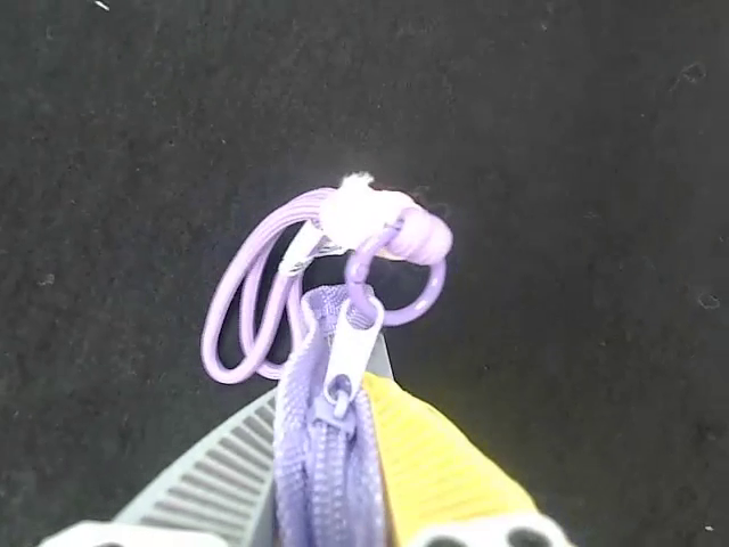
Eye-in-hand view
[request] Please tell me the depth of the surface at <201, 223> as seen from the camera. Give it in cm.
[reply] approximately 18.6 cm
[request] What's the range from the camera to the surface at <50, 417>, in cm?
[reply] approximately 19.1 cm
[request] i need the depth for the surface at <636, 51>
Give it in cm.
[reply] approximately 20.0 cm
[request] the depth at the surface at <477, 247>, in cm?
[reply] approximately 20.7 cm
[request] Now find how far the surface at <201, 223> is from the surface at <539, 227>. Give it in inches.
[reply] approximately 5.2 in
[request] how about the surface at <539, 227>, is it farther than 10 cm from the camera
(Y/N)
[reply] Y
